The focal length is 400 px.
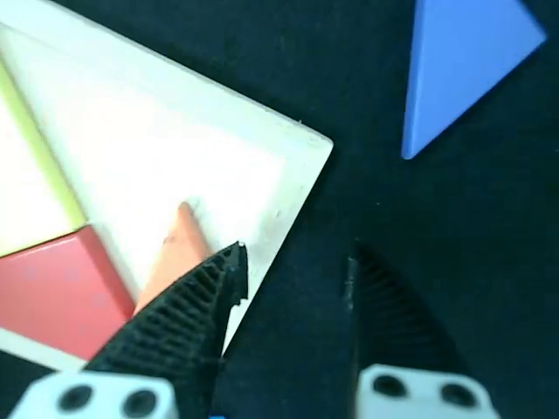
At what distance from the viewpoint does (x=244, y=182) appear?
13.3 centimetres

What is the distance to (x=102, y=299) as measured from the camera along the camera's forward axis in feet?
0.465

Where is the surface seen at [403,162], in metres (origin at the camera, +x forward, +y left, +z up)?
(0.129, -0.042, 0.013)

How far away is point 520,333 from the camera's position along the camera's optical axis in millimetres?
152

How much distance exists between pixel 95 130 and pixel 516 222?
0.470 ft

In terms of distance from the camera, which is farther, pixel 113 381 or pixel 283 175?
pixel 283 175

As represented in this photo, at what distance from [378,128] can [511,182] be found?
0.158 ft

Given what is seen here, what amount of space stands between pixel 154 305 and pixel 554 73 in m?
0.132

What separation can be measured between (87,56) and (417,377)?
122 mm

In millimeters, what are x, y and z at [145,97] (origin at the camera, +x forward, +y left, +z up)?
(123, 40, 33)

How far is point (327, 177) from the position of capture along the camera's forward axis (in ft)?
0.432

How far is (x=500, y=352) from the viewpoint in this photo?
0.510 ft

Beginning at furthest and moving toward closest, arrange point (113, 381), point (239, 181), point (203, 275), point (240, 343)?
point (240, 343) → point (239, 181) → point (203, 275) → point (113, 381)

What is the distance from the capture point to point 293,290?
0.483ft

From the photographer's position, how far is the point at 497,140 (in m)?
0.126

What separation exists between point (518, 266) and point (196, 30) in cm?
13.5

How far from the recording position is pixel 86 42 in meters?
0.118

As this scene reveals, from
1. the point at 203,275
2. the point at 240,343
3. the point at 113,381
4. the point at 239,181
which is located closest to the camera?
the point at 113,381

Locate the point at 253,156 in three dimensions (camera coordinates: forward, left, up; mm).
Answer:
(129, 7, 15)

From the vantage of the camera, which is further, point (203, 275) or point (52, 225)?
point (52, 225)

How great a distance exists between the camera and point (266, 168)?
0.428ft

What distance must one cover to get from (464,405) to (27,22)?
14.6cm

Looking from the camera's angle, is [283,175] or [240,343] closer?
[283,175]
